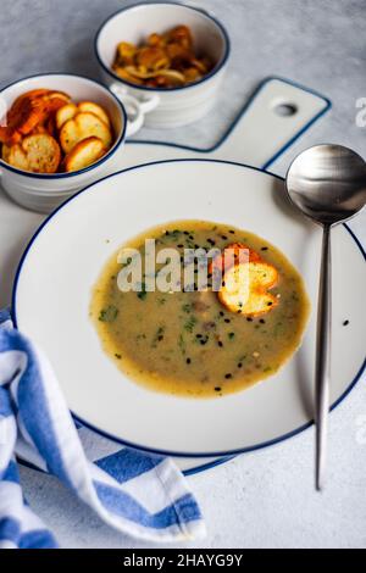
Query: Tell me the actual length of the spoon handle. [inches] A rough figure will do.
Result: 6
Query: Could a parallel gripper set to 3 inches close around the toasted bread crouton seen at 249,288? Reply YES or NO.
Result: YES.
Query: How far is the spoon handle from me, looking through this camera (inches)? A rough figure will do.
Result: 24
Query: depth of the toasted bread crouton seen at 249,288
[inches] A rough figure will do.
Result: 26
